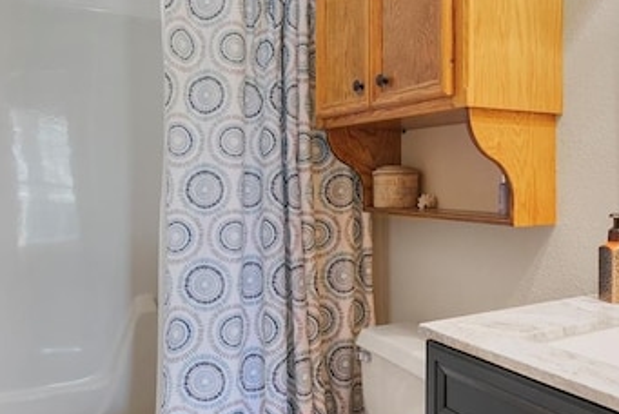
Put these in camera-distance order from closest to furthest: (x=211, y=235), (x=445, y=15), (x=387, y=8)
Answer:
(x=445, y=15)
(x=387, y=8)
(x=211, y=235)

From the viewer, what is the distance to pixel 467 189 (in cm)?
165

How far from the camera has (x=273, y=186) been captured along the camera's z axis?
1842mm

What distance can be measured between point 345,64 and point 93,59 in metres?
1.19

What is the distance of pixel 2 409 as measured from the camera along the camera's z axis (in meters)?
2.23

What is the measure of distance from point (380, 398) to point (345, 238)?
1.85ft

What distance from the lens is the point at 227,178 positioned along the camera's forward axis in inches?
69.3

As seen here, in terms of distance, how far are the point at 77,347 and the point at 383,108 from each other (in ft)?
5.36

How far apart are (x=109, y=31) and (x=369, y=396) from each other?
1750 mm

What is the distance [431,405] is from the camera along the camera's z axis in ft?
3.33

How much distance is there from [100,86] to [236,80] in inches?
33.0

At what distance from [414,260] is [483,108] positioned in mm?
838

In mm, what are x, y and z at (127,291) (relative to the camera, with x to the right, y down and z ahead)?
(-741, 347, 2404)

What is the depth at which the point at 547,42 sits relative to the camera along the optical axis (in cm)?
128

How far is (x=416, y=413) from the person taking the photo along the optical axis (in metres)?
1.43

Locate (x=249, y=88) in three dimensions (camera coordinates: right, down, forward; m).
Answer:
(-0.19, -0.39, 1.81)

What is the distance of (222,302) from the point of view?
177 centimetres

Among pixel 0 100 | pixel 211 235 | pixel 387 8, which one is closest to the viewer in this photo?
pixel 387 8

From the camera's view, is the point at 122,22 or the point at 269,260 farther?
the point at 122,22

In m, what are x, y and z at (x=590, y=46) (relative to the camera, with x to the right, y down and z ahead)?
(0.68, -0.39, 1.23)

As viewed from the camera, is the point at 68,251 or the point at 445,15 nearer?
the point at 445,15

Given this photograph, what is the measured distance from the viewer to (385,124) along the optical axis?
180cm
